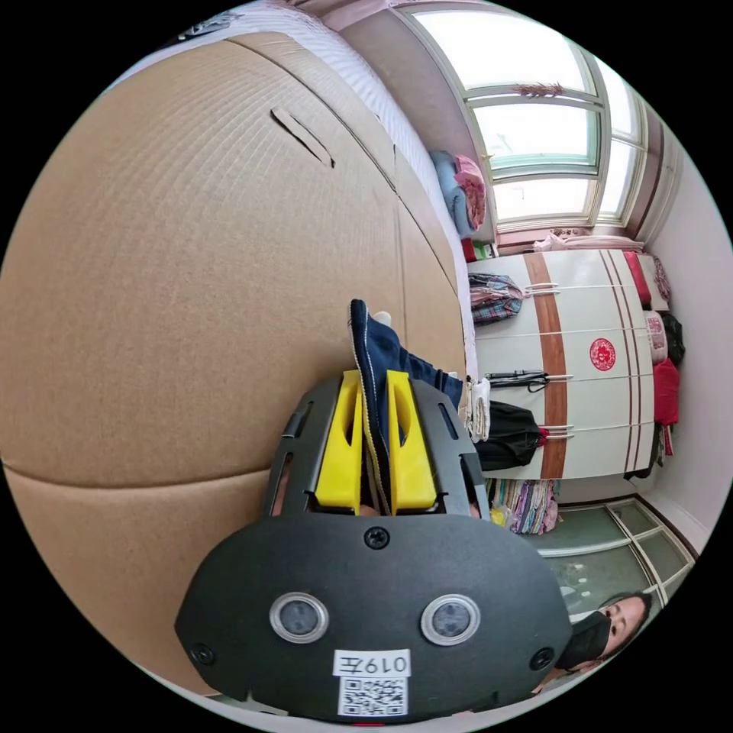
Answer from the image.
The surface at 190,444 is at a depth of 9 cm.
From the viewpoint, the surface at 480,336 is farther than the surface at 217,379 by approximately 288 cm.
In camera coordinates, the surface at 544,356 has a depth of 247 cm.
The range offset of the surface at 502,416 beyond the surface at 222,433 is 233 cm.
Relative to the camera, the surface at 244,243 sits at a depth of 13 cm.
